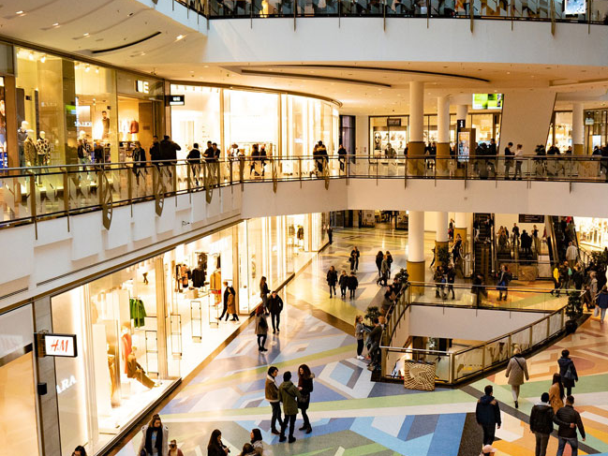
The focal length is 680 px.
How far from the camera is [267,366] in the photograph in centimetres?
1520

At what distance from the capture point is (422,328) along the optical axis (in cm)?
2136

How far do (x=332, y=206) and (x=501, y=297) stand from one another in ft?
19.4

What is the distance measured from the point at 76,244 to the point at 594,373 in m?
10.2

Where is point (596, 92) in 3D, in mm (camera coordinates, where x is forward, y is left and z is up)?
(31176, -13618, 6333)

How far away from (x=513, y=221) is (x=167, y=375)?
22.7 m

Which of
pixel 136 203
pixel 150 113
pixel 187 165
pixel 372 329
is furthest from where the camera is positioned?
pixel 150 113

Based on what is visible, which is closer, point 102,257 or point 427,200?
point 102,257

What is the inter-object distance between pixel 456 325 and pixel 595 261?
235 inches

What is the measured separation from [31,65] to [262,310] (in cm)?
723

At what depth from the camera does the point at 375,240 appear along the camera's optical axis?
121ft

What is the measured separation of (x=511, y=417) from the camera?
1170cm

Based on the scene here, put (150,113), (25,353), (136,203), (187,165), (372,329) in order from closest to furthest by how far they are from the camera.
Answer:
1. (25,353)
2. (136,203)
3. (187,165)
4. (372,329)
5. (150,113)

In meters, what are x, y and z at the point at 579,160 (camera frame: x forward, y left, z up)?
(18.05, -7.42, 1.82)

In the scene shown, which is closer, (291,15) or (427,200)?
(291,15)

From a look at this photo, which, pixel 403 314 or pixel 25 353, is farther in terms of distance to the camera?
pixel 403 314

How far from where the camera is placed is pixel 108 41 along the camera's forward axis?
14861mm

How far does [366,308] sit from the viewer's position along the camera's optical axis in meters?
21.3

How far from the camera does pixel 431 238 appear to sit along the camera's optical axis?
125ft

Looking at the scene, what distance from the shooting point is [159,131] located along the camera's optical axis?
19.7 m

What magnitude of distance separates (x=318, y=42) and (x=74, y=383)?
10265 millimetres

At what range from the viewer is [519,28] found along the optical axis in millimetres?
17285

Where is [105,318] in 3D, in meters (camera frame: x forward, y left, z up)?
(11.80, 3.35, -1.54)
